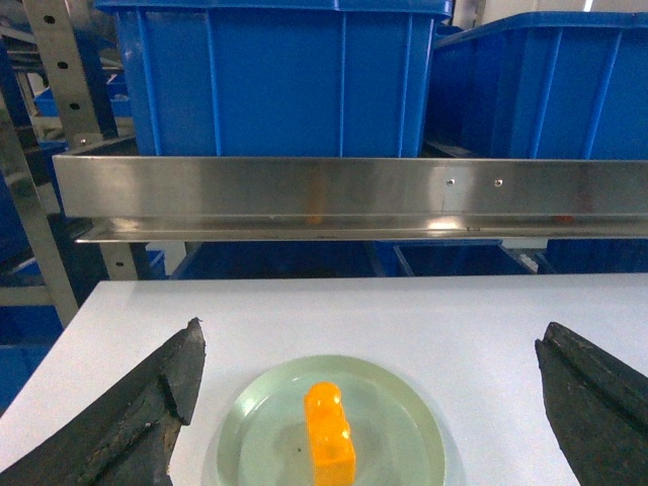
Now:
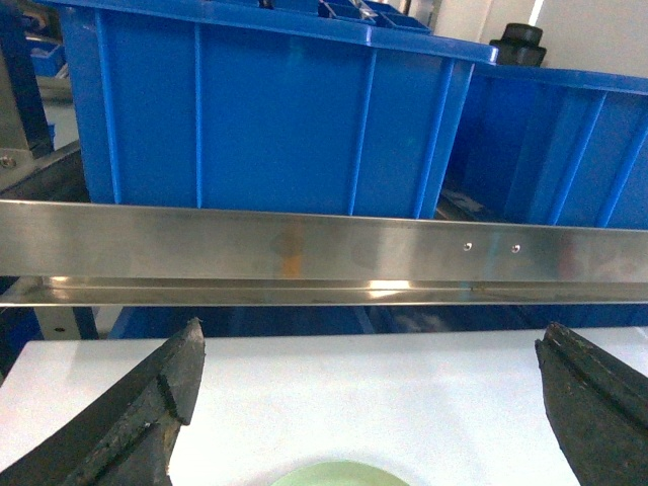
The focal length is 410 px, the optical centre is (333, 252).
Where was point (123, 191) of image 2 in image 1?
[161, 145]
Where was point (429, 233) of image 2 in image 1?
[413, 170]
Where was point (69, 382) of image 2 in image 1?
[129, 308]
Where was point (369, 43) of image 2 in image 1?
[337, 8]
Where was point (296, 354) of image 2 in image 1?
[311, 291]
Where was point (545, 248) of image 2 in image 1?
[528, 181]
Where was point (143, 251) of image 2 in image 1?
[179, 194]
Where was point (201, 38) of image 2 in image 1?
[210, 20]
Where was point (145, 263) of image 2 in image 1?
[181, 204]
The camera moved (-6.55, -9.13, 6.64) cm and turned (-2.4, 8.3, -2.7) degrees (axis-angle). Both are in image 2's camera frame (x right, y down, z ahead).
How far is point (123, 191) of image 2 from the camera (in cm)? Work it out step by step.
Match in image 1: (161, 145)
Lens distortion: small
Without the rotation = (161, 145) rotated by (2.4, -8.3, 2.7) degrees = (90, 107)
Shift in y = 107 - 191 = -84 px
Pixels from centre = 107 - 252 = -145 px
Depth = (focal length × move down - pixels from centre × move ahead) / shift = (410 × (-9.13) - (-145) × 6.64) / (-84) = (-3743.3 - (-962.8)) / (-84) = -2780.5 / (-84) = 33.1 cm
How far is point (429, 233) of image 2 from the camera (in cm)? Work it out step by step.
Match in image 1: (413, 170)
Lens distortion: small
Without the rotation = (413, 170) rotated by (2.4, -8.3, 2.7) degrees = (357, 156)
Shift in y = 156 - 233 = -77 px
Pixels from centre = 156 - 252 = -96 px
Depth = (focal length × move down - pixels from centre × move ahead) / shift = (410 × (-9.13) - (-96) × 6.64) / (-77) = (-3743.3 - (-637.44)) / (-77) = -3105.86 / (-77) = 40.3 cm
